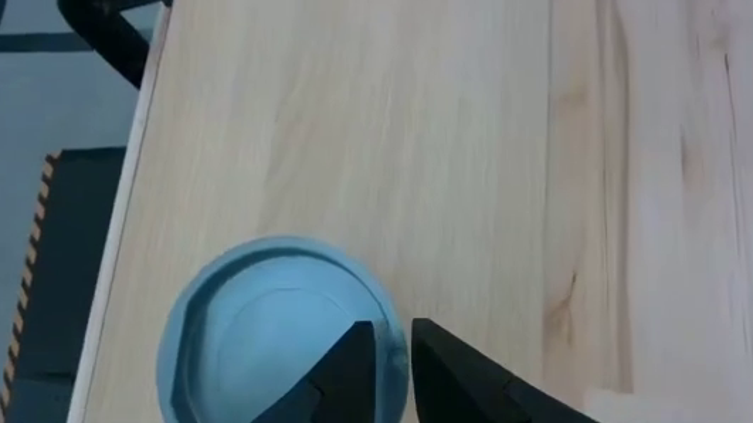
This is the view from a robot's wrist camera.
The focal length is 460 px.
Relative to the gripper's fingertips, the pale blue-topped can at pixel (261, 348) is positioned 3.0 centimetres left, 0.0 centimetres down and 0.4 centimetres back.
